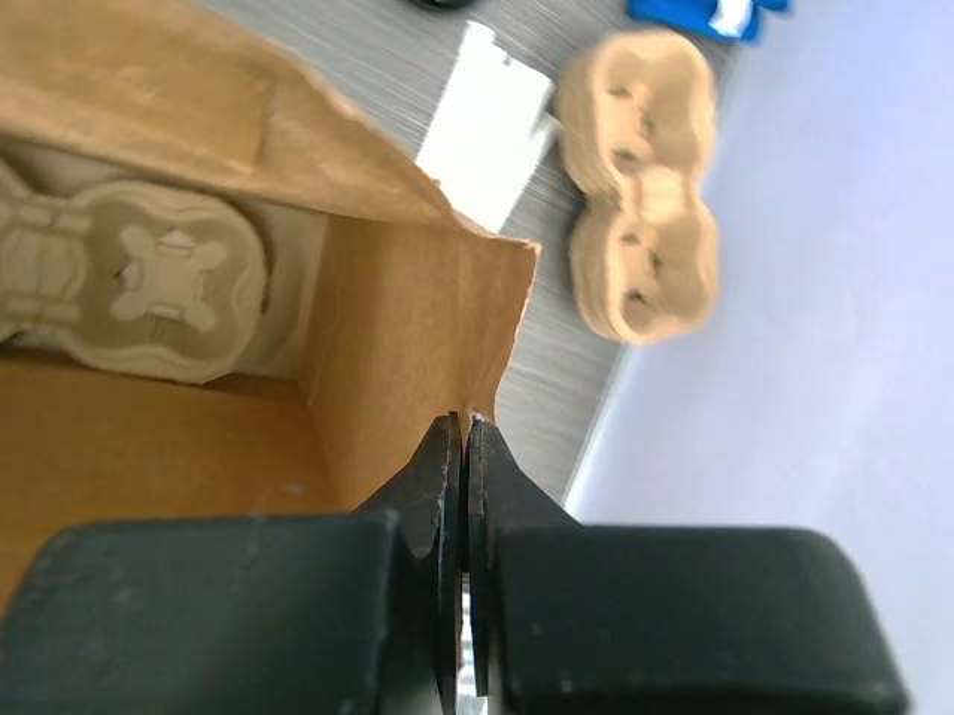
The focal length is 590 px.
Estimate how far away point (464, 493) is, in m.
0.094
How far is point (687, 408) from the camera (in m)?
0.501
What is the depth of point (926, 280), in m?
0.377
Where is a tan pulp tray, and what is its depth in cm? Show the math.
Location: (637, 97)
Endpoints: (633, 35), (640, 343)
Apparent size = sqrt((640 - 633)^2 + (343 - 35)^2) = 308 px
True size ≈ 21.1 cm
Distance = focal length * true size / apparent size = 590 * 21.1 / 308 = 40.4 cm
